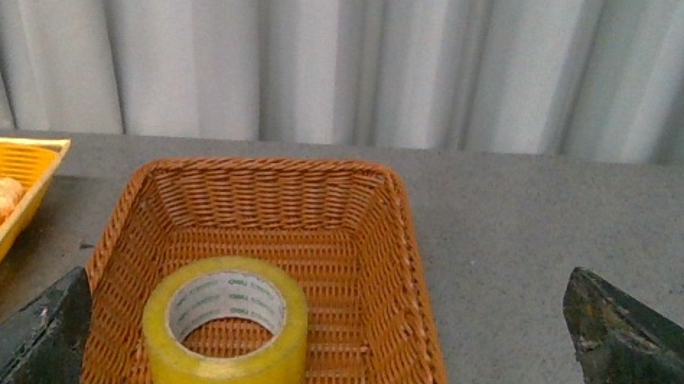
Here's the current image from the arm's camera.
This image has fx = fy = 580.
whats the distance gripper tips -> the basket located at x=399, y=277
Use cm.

34 cm.

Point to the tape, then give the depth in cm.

x=227, y=341, 43 cm

